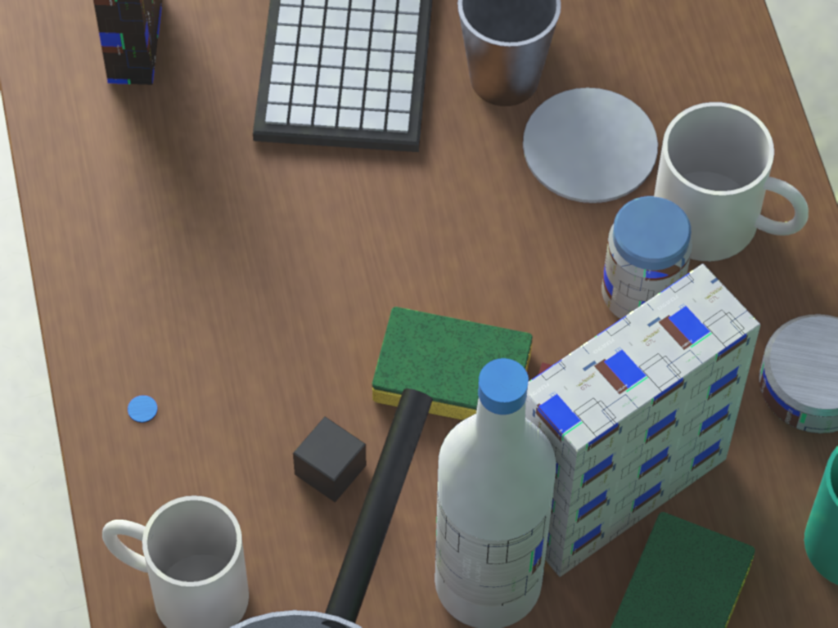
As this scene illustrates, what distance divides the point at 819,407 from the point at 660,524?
15.1 cm

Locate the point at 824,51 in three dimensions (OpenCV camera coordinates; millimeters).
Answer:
(502, -325, 3122)

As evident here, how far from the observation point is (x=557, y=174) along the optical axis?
77.01 inches

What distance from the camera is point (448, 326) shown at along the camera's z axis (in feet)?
6.111

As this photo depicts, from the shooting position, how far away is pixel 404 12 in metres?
2.018

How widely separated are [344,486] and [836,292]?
1.337ft

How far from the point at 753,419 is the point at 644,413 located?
0.760 ft

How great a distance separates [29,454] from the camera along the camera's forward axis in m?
2.840

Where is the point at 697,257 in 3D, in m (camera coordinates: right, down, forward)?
(0.212, -0.043, 1.920)

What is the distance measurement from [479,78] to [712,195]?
0.756 feet

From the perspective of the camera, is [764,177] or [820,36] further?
[820,36]

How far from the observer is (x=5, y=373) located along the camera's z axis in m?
2.891

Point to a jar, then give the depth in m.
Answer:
[645, 253], 1.814 m

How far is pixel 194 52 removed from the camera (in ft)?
6.613

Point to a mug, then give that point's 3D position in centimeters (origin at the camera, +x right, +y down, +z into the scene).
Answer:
[723, 163], at (23.4, -11.6, 194.4)

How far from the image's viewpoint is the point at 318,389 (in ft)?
6.122

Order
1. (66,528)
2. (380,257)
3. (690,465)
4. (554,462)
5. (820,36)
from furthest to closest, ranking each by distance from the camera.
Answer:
(820,36), (66,528), (380,257), (690,465), (554,462)

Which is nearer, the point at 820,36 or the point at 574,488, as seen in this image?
the point at 574,488

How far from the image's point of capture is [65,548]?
9.131 feet
